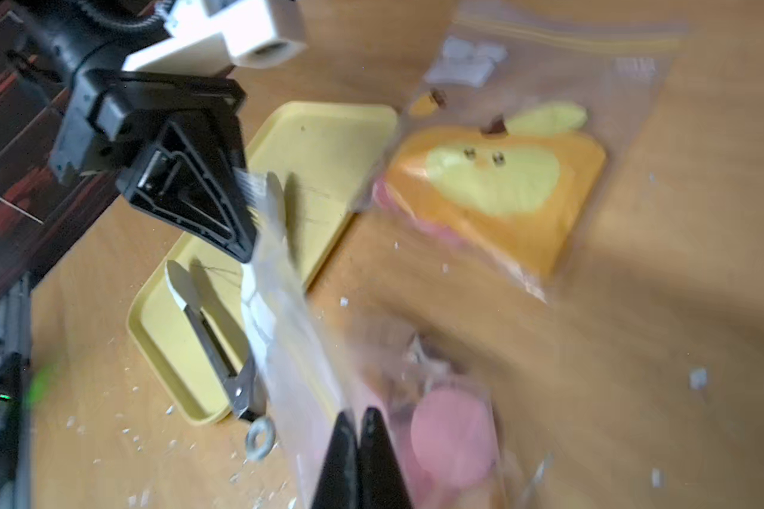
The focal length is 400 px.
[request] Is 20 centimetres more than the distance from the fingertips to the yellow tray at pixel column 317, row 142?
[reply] No.
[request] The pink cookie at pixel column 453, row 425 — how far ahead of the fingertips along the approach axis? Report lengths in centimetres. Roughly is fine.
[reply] The pink cookie at pixel column 453, row 425: 8 centimetres.
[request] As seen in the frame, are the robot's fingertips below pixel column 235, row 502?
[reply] No.
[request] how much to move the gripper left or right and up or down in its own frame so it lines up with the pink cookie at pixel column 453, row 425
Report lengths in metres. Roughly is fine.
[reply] The alignment correction needed for the pink cookie at pixel column 453, row 425 in the end effector's frame is 0.05 metres right and 0.10 metres down.
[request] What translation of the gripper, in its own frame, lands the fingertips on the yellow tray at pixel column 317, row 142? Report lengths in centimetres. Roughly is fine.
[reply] It's 4 centimetres left, 5 centimetres down and 36 centimetres forward.
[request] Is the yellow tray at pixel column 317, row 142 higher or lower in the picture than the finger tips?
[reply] In the picture, the yellow tray at pixel column 317, row 142 appears higher than the finger tips.
